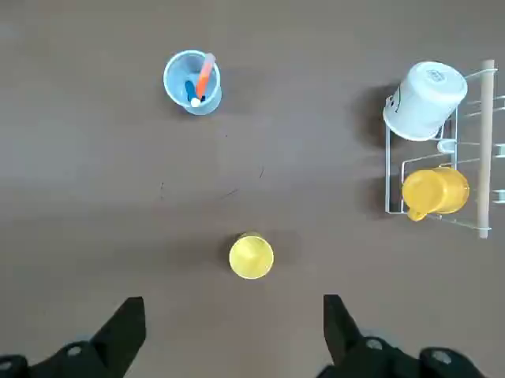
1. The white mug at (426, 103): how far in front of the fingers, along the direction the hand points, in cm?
30.1 cm
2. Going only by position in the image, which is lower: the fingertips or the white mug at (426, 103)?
the fingertips
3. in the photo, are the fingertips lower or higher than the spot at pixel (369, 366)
higher
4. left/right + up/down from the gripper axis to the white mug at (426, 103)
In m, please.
right: 0.257 m and up: 0.146 m
